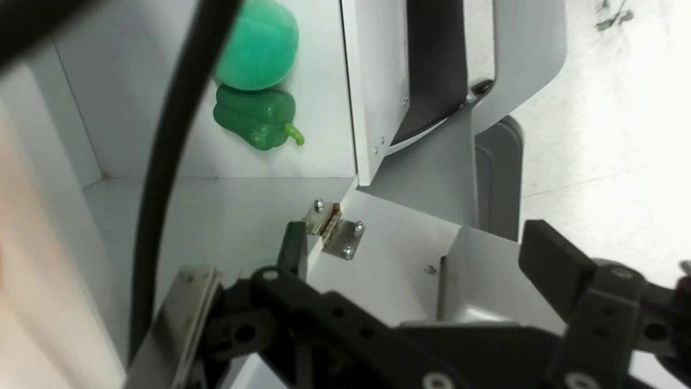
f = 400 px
Question: For this image, determine the depth of the surface at 130,212. In mm, please.
Answer: 330 millimeters

Question: Does the surface at 654,269 sit beyond the 610 millimeters mark from the camera?
Answer: yes

Question: From this vantage point, how far off is the surface at 537,116 in mm?
Answer: 1029 millimeters

Question: Camera distance of the surface at 99,47 in mm?
Answer: 343 millimeters

Question: Find the depth of the surface at 584,165. In mm, please.
Answer: 1048 millimeters

Question: Checking: how far is the surface at 268,63 from my camera right now in mm?
Answer: 262 millimeters

Question: So how far away from us is the surface at 361,119 in this picture in mm?
Answer: 315 millimeters

